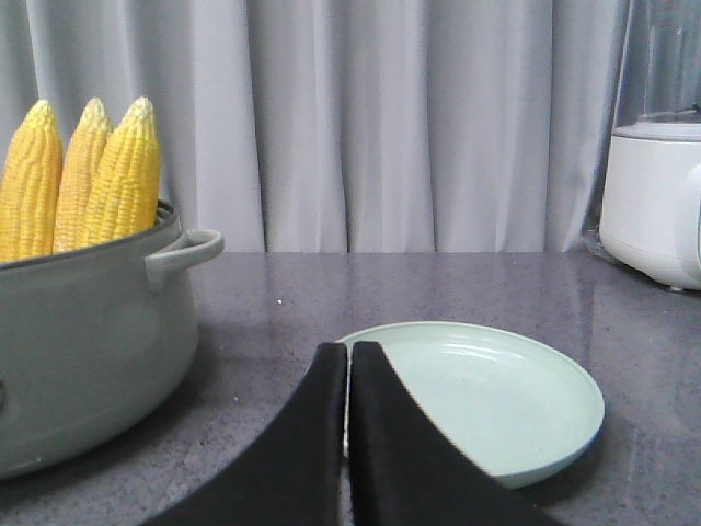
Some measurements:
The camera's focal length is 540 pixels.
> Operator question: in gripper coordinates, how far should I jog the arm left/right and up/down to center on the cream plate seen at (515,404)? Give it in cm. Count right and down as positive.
11.5, 16.7
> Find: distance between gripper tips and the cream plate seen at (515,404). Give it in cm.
29.2
